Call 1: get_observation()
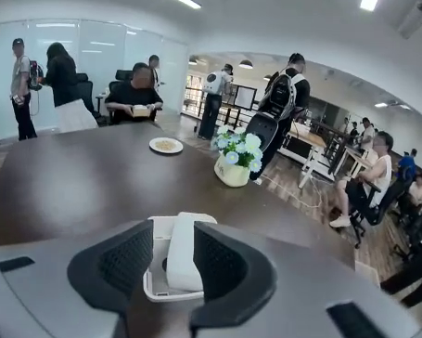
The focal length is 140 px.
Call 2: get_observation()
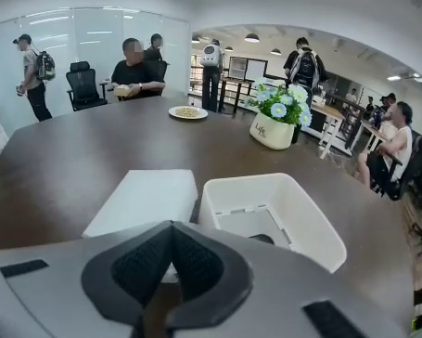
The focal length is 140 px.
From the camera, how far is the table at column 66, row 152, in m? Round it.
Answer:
about 0.2 metres
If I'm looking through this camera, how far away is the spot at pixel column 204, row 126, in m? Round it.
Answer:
about 0.4 metres
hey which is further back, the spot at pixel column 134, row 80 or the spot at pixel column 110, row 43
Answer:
the spot at pixel column 110, row 43
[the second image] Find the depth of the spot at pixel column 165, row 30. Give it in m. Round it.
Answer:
about 2.5 metres
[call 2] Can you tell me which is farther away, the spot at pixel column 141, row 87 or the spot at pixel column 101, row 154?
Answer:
the spot at pixel column 141, row 87
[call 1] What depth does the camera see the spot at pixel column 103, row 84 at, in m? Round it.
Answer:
about 2.2 metres
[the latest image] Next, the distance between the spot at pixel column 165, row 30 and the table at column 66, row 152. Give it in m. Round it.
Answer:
about 4.4 metres
